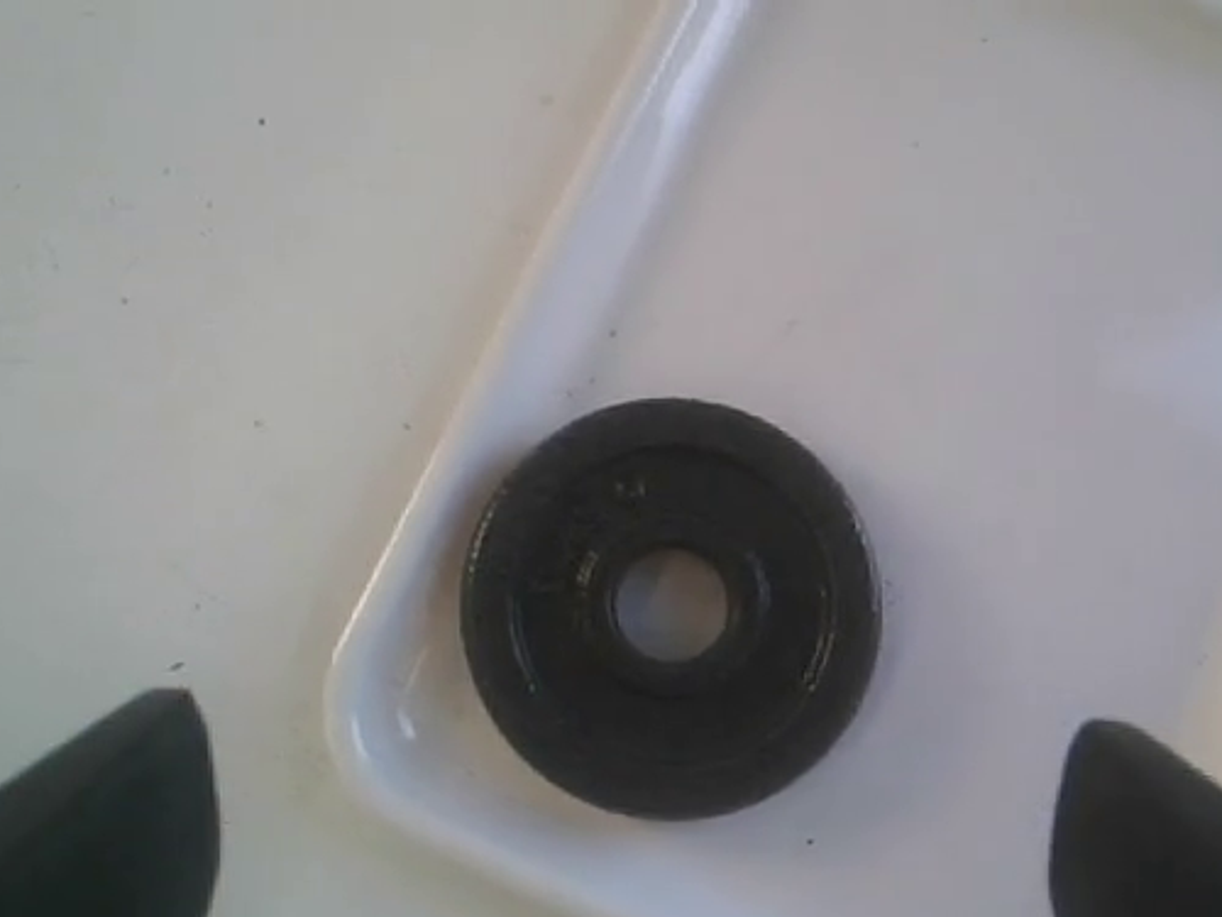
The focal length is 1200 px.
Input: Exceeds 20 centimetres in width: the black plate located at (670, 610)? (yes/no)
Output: No.
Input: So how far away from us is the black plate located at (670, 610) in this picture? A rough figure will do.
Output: 27 centimetres.
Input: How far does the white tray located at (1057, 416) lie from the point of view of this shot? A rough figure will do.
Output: 29 centimetres.
